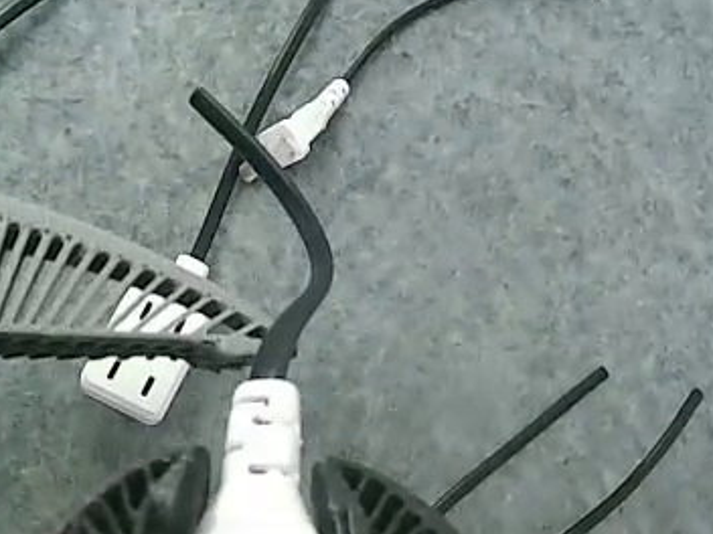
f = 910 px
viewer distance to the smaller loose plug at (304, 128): 0.323 m
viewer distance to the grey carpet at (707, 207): 0.368 m
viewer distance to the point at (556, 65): 0.370 m
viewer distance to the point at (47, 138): 0.320 m
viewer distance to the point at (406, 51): 0.357 m
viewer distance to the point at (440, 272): 0.335 m
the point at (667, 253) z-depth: 0.358 m
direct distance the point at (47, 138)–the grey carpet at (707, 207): 0.251 m
